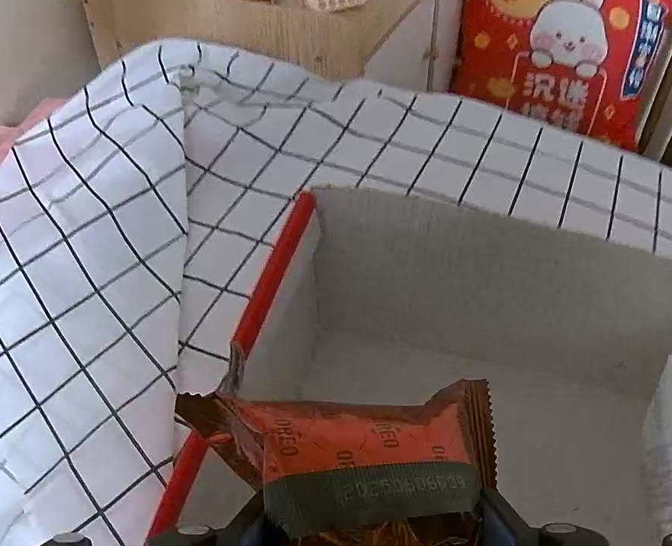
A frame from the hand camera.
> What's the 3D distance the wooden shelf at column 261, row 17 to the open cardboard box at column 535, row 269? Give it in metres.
0.388 m.
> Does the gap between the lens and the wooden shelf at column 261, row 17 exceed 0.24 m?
Yes.
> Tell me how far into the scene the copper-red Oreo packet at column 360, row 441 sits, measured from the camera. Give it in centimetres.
12.2 cm.
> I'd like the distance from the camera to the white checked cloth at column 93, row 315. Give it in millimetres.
351 mm.
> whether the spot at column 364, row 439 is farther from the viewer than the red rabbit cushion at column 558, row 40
No.
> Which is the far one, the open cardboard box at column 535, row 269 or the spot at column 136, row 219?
The spot at column 136, row 219.
